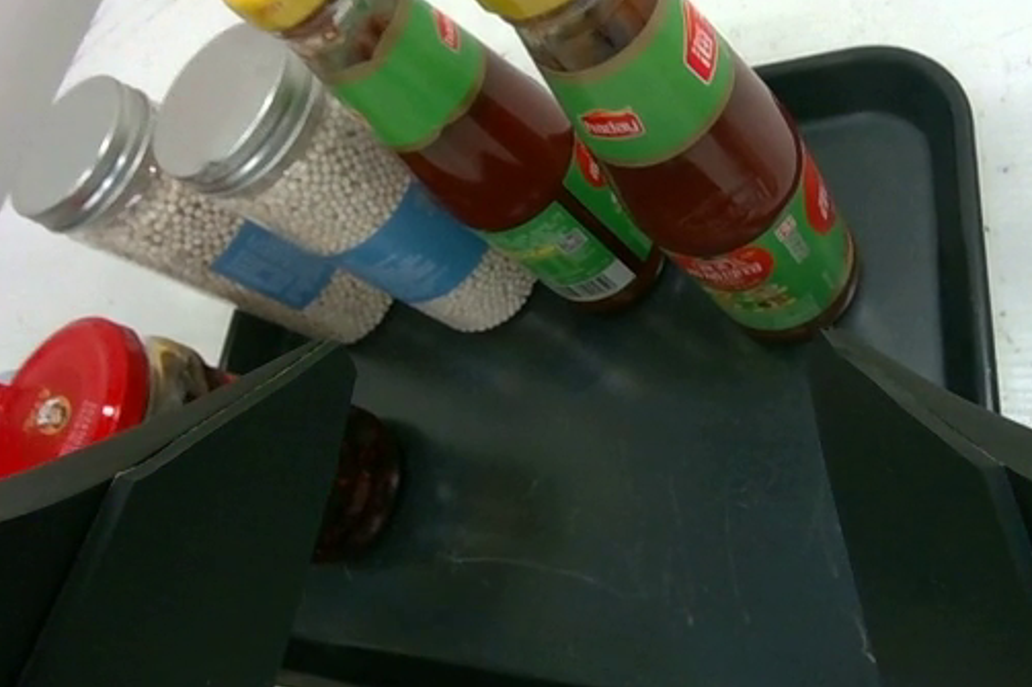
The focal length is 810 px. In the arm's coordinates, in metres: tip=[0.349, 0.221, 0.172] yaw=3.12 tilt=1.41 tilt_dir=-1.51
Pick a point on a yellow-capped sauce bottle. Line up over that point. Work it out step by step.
Yellow-capped sauce bottle: at (708, 163)
Spot straight below the gripper: (802, 508)
Error right in the image: about 0.019 m, after correcting for the viewing angle (in raw pixels, the point is left of the landing spot)
Error up in the image: about 0.057 m
Image right, in the arm's axes = (cos(yaw), sin(yaw)) = (cos(3.12), sin(3.12)) = (-1.000, 0.022)
Image up, in the arm's axes = (-sin(yaw), cos(yaw)) = (-0.022, -1.000)
Move = error right * image right + error up * image up = 0.019 * (-1.000, 0.022) + 0.057 * (-0.022, -1.000) = (-0.020, -0.057) m
New position = tip + move = (0.349, 0.221) + (-0.020, -0.057) = (0.329, 0.164) m
Length of the move = sqrt((-0.020)^2 + (-0.057)^2) = 0.060 m
Lined up to begin with (within 0.02 m)? 0.060 >= 0.02, so no
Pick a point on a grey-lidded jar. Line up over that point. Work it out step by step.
Grey-lidded jar: at (93, 183)
Spot straight below the gripper: (802, 508)
Error right in the image: about -0.186 m
Error up in the image: about 0.098 m
Image right, in the arm's axes = (cos(yaw), sin(yaw)) = (cos(3.12), sin(3.12)) = (-1.000, 0.022)
Image up, in the arm's axes = (-sin(yaw), cos(yaw)) = (-0.022, -1.000)
Move = error right * image right + error up * image up = -0.186 * (-1.000, 0.022) + 0.098 * (-0.022, -1.000) = (0.184, -0.102) m
New position = tip + move = (0.349, 0.221) + (0.184, -0.102) = (0.533, 0.119) m
Length of the move = sqrt(0.184^2 + (-0.102)^2) = 0.210 m
Lined up to begin with (within 0.02 m)? 0.210 >= 0.02, so no
